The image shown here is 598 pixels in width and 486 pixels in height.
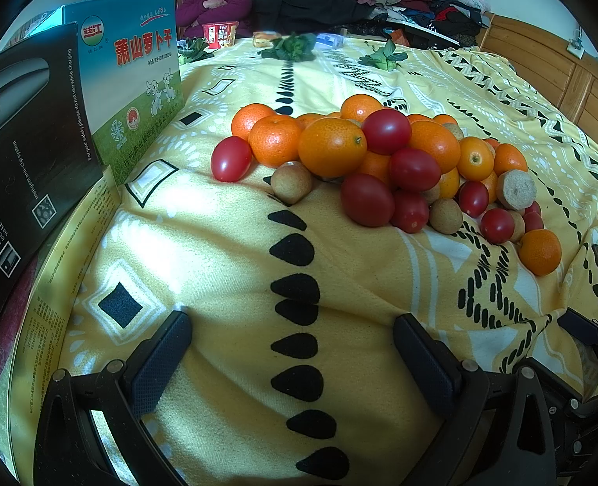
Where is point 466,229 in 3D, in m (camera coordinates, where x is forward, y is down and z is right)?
(0.136, -0.010, 0.115)

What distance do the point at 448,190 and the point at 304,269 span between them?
125mm

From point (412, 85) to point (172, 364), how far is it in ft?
1.66

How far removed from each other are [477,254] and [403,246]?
2.20 inches

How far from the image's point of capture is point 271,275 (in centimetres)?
9.2

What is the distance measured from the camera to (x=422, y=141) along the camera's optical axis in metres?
0.12

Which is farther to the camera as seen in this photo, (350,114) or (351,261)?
(350,114)

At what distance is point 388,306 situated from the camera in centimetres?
8.9

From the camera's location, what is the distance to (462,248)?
0.12 metres

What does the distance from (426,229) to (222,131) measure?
17.1 centimetres

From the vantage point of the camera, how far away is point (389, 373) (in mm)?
73

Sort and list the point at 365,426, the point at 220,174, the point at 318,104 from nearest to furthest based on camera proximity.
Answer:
the point at 365,426, the point at 220,174, the point at 318,104

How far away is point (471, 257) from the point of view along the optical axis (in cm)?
11.2

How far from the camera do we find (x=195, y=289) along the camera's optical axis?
0.09m

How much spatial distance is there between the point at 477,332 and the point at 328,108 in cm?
24.6

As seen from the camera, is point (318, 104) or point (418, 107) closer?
point (318, 104)

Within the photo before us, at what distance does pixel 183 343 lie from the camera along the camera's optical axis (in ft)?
0.25

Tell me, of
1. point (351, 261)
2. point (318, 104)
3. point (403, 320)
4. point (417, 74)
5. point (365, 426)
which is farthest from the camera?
point (417, 74)

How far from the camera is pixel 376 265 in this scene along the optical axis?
104 mm

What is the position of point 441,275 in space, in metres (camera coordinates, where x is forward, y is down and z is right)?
(0.100, 0.015, 0.068)

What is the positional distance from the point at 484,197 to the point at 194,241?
0.630 ft

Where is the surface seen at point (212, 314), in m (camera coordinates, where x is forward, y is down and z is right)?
(0.086, 0.028, -0.033)
